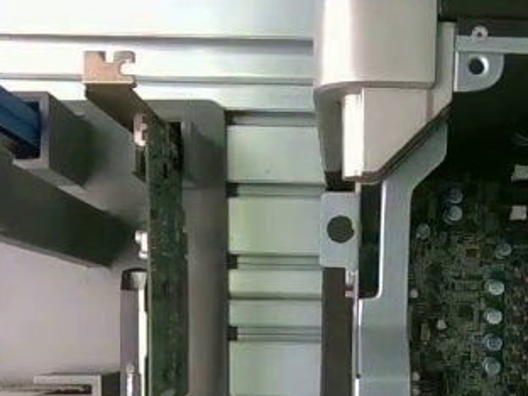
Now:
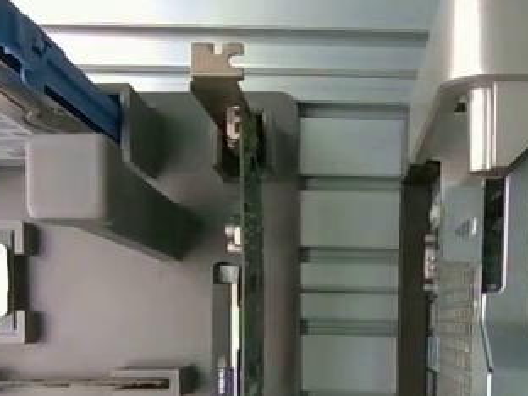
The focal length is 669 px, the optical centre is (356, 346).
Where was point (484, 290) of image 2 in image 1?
[361, 295]
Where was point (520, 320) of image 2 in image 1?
[395, 326]
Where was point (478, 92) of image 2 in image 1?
[350, 98]
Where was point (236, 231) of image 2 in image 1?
[143, 237]
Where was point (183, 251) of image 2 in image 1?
[110, 258]
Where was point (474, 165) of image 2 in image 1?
[347, 170]
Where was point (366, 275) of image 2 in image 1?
[292, 281]
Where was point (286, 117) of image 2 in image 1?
[211, 125]
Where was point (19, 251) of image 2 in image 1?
out of view
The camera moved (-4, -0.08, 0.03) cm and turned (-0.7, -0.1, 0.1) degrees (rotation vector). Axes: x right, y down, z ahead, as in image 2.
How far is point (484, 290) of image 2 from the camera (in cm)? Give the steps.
Same point in image 1: (361, 295)
Lens distortion: small
Without the rotation = (361, 295) rotated by (0.7, 0.1, -0.1) degrees = (362, 287)
Parallax in x = 362 - 484 = -122 px
Pixels from centre = 362 - 356 = 6 px
Depth = (focal length × move right - pixels from centre × move ahead) / parallax = (669 × (-4) - 6 × 0.03) / (-122) = (-2676 - 0.18) / (-122) = -2676.18 / (-122) = 21.9 cm
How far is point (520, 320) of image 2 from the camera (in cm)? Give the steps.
Same point in image 1: (395, 326)
Lens distortion: small
Without the rotation = (395, 326) rotated by (0.7, 0.1, -0.1) degrees = (396, 318)
Parallax in x = 396 - 520 = -124 px
Pixels from centre = 396 - 356 = 40 px
Depth = (focal length × move right - pixels from centre × move ahead) / parallax = (669 × (-4) - 40 × 0.03) / (-124) = (-2676 - 1.2) / (-124) = -2677.2 / (-124) = 21.6 cm
